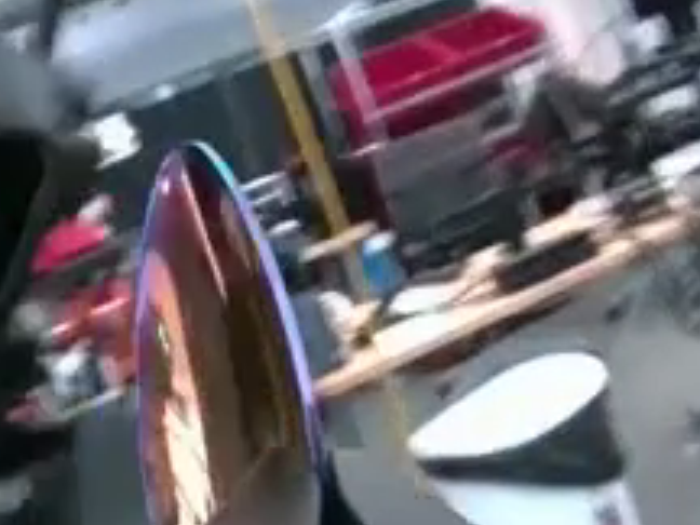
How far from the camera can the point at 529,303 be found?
245.0cm

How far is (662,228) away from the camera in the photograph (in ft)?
8.580

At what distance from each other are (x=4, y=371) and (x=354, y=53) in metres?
4.890

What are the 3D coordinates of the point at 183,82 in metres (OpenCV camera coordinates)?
(-0.816, -0.858, 4.994)

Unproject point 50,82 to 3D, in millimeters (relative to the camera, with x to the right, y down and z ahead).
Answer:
(-58, -34, 195)

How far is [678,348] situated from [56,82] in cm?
405.0

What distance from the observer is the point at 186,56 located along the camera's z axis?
4.985 metres

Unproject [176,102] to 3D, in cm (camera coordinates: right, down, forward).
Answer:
(-84.6, -76.5, 498.8)

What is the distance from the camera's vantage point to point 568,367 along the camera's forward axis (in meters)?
2.397

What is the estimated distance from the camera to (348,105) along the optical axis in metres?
4.975

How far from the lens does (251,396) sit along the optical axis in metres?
0.115

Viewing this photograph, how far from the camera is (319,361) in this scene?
2.390 metres

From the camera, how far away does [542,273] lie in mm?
2553

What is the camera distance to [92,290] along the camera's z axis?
88.41 inches
